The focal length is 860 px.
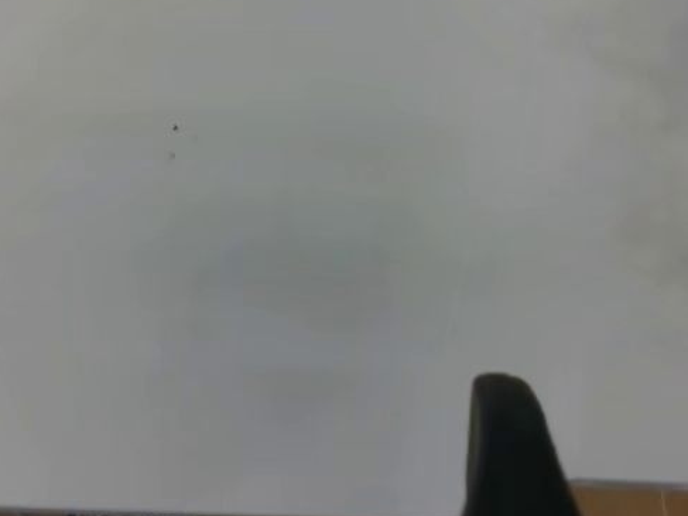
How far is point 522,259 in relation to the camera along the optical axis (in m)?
0.527

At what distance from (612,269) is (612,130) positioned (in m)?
0.099

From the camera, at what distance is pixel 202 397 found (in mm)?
489

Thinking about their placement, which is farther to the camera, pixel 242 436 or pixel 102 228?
pixel 102 228

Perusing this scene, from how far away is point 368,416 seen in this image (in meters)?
0.487

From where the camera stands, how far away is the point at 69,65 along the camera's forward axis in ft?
1.902

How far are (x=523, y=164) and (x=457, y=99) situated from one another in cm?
6.4

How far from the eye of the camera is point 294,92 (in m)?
0.574

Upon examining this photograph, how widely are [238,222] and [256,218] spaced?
0.012 m

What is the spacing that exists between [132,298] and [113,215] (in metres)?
0.058

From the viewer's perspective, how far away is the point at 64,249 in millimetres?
525

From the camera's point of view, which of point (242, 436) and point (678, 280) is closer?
point (242, 436)

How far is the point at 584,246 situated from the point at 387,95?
6.35 inches

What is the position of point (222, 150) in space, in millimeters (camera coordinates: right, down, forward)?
(-78, -69, 555)

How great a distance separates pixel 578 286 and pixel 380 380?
134 mm

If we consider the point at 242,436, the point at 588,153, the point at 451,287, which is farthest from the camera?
the point at 588,153

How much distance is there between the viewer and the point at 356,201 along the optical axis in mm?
542

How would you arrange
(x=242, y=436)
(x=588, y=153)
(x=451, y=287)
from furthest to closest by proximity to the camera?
1. (x=588, y=153)
2. (x=451, y=287)
3. (x=242, y=436)

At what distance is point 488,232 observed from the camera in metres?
0.535

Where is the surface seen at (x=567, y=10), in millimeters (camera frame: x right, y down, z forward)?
(156, -173, 605)

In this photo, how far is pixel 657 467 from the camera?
47.9cm

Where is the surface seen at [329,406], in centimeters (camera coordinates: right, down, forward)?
(-0.8, 8.4, 48.9)
